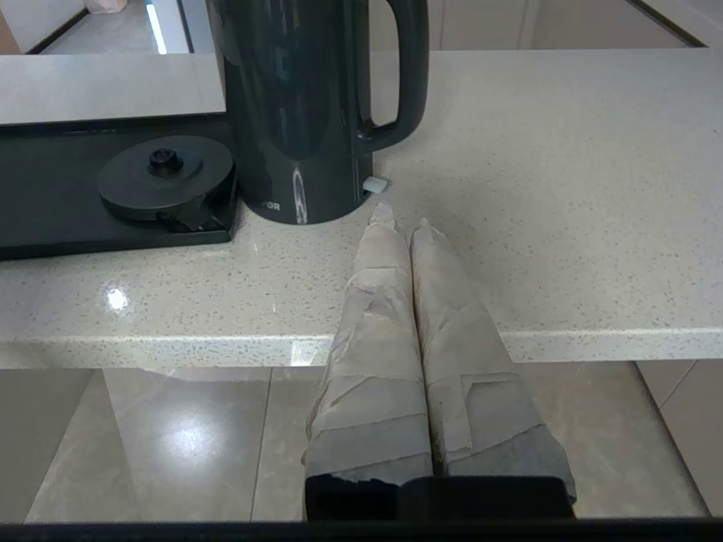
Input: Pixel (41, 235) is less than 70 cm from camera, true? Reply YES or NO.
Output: YES
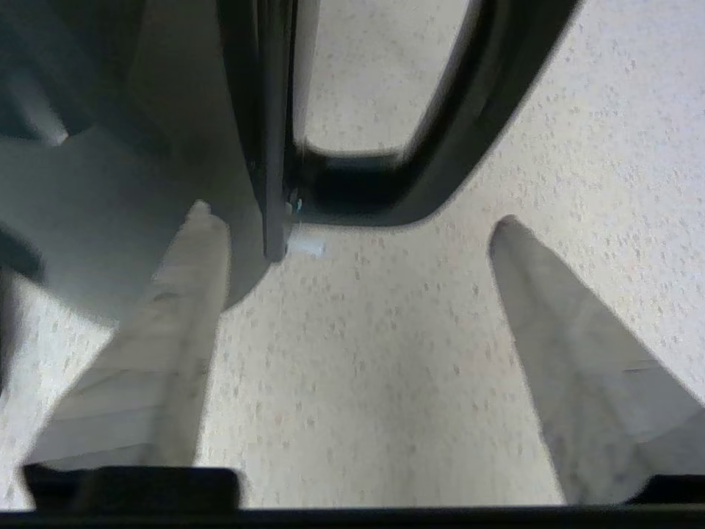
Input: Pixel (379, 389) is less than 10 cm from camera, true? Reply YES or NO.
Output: NO
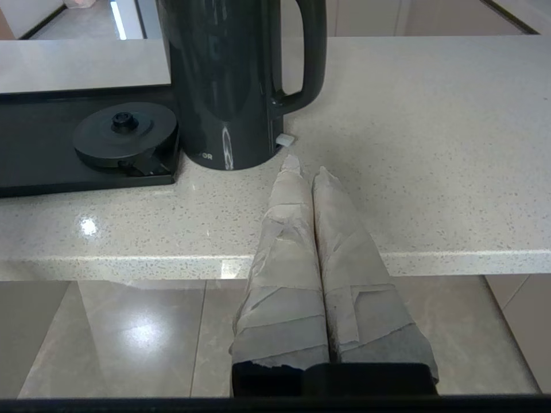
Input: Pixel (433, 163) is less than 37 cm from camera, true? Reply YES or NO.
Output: NO
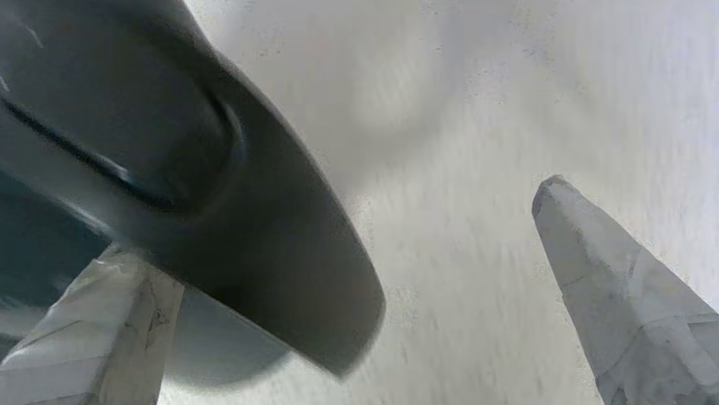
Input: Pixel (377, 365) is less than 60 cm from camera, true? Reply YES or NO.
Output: YES
